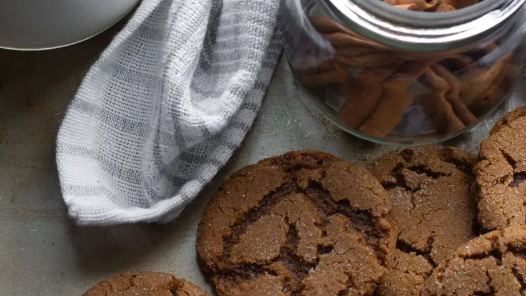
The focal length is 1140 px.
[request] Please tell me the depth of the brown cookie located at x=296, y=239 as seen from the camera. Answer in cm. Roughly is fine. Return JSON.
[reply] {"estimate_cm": 45}
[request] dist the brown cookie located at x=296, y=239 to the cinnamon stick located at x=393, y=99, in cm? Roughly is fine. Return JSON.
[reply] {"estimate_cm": 7}
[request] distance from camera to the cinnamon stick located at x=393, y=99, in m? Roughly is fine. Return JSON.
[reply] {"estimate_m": 0.43}
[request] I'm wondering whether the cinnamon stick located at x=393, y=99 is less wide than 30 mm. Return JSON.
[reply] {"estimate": true}
